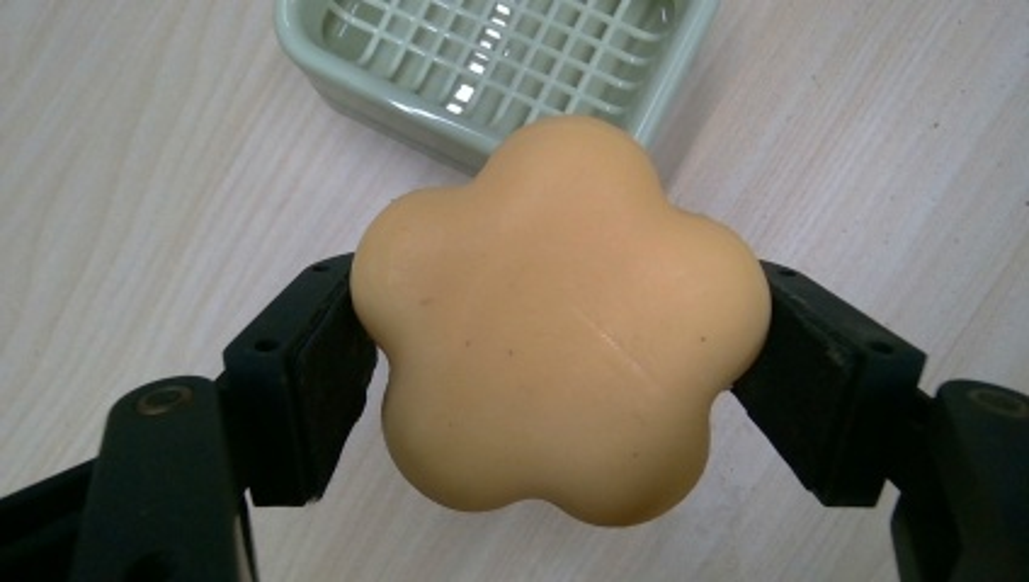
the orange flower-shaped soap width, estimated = 6.0 centimetres
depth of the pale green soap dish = 18.5 centimetres
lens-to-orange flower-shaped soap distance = 7.5 centimetres
